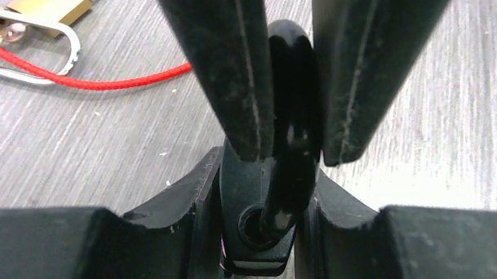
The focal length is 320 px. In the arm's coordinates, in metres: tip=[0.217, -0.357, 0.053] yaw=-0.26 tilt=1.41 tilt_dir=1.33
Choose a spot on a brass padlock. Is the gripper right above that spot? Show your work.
Brass padlock: pixel (53, 0)
Where the gripper would land: (262, 182)
Gap right in the picture ~ -0.154 m
Gap up in the picture ~ 0.133 m
Picture right, in the arm's axes = (cos(yaw), sin(yaw)) = (cos(-0.26), sin(-0.26)) = (0.966, -0.257)
Picture up, in the arm's axes = (-sin(yaw), cos(yaw)) = (0.257, 0.966)
Move = gap right * picture right + gap up * picture up = -0.154 * (0.966, -0.257) + 0.133 * (0.257, 0.966) = (-0.115, 0.168) m
Goal = tip + move = (0.217, -0.357) + (-0.115, 0.168) = (0.102, -0.189) m
Distance to move = sqrt((-0.115)**2 + 0.168**2) = 0.204 m
Lined up (within 0.02 m)? 0.204 >= 0.02, so no
